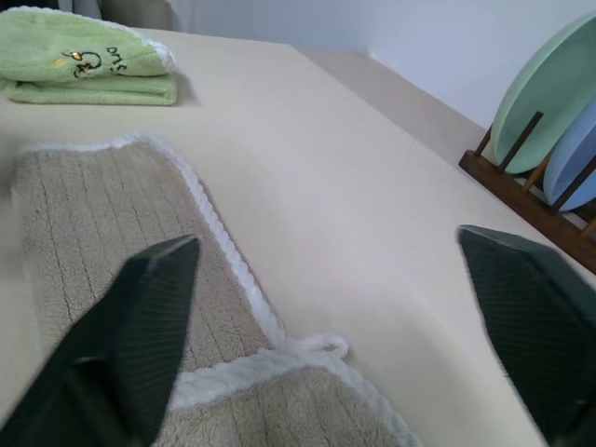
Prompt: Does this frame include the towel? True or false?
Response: True

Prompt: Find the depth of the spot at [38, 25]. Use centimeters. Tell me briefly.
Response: It's about 34.6 centimeters away.

